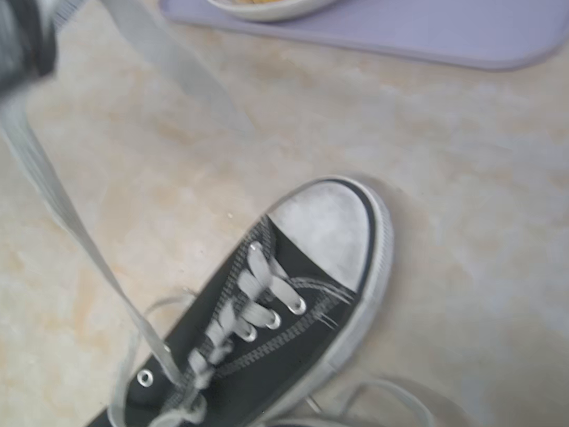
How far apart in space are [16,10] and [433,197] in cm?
23.1

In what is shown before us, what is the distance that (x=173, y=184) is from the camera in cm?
29.5

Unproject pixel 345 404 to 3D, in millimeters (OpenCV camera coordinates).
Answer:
(32, 99, 199)

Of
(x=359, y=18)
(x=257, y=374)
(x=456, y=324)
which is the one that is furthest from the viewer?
(x=359, y=18)

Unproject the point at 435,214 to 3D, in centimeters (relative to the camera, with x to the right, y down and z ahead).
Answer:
(8.7, 0.2, 23.9)

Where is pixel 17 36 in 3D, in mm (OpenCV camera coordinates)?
(-56, -35, 66)

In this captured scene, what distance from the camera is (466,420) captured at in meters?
0.189

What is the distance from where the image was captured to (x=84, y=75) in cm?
39.8

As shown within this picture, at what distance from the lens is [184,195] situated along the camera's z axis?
0.939ft

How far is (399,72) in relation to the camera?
293 mm

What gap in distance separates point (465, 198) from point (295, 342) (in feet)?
0.429

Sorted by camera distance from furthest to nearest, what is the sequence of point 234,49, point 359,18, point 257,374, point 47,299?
point 234,49 > point 359,18 > point 47,299 > point 257,374

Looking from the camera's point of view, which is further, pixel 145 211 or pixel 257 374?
pixel 145 211

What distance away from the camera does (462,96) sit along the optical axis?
27.2 cm

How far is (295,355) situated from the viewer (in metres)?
0.190

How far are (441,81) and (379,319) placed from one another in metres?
0.163

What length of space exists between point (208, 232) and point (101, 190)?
0.129 m

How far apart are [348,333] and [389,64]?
198mm

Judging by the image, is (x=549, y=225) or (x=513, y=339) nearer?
(x=513, y=339)

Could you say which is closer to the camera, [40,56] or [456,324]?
[40,56]

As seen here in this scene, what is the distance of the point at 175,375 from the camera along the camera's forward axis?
0.183m

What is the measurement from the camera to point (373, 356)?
0.209m

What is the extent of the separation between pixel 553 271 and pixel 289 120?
7.22 inches
